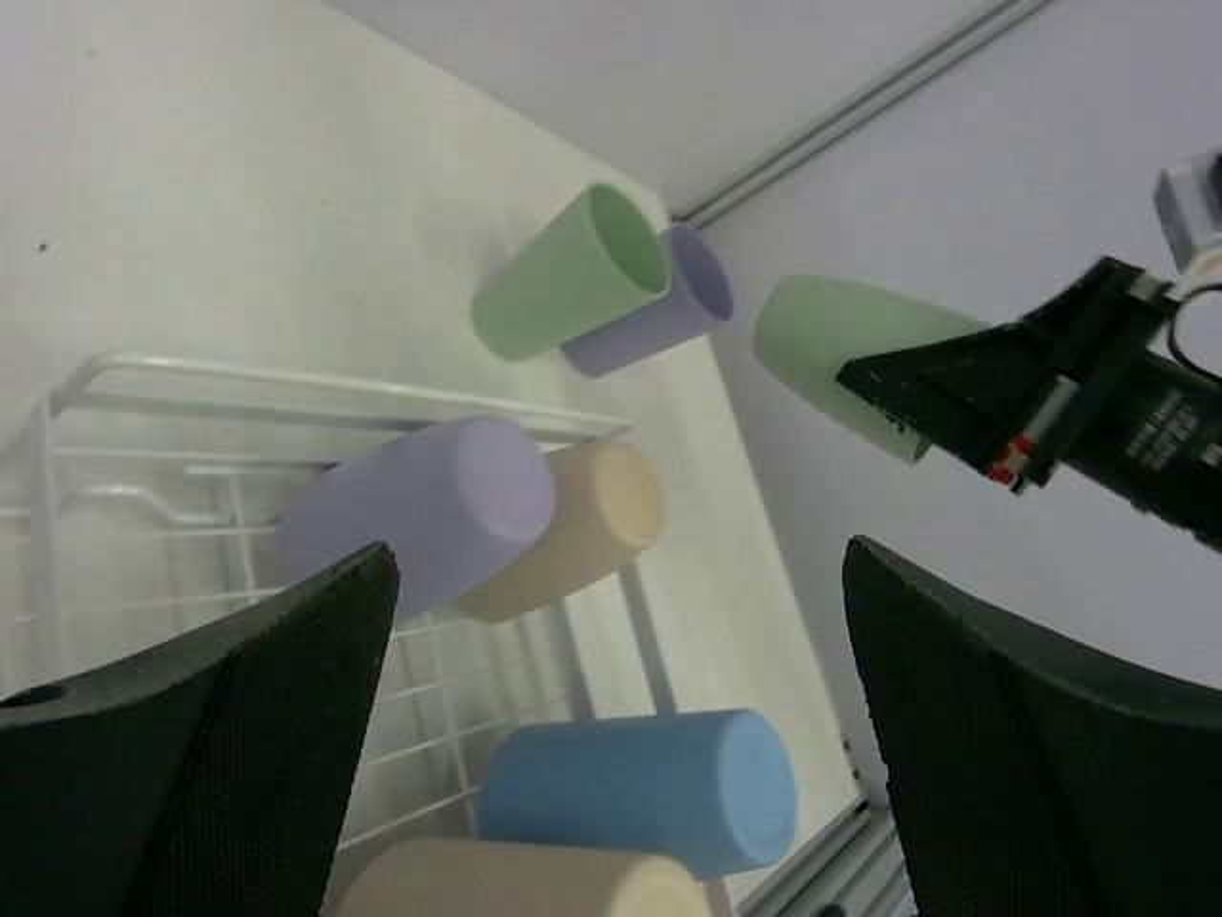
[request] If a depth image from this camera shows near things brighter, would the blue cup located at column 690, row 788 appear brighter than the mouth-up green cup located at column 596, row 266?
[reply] Yes
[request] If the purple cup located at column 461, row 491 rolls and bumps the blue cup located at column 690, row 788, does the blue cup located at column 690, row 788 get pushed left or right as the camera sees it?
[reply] Right
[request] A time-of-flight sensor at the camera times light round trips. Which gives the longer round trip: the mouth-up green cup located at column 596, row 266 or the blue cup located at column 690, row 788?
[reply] The mouth-up green cup
